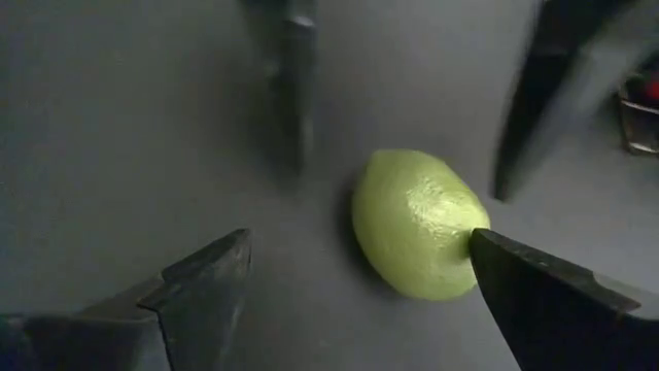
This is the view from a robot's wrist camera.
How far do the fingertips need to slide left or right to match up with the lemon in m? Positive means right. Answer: 0.021
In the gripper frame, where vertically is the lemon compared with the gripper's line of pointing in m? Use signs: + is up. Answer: 0.005
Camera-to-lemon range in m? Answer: 0.120
